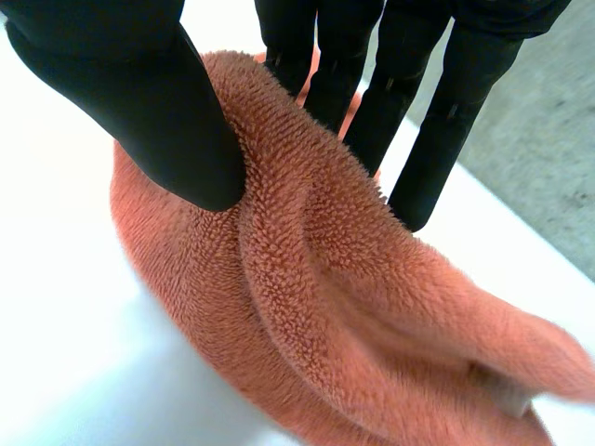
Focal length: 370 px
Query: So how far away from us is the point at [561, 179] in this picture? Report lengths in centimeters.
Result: 52.5 centimeters
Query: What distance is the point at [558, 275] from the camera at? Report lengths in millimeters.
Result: 459 millimeters
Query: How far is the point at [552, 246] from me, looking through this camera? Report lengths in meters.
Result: 0.541 meters
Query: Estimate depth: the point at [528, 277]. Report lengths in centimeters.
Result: 40.2 centimeters
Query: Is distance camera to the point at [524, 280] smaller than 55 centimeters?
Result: Yes
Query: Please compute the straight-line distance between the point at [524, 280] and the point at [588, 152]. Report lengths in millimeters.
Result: 249 millimeters
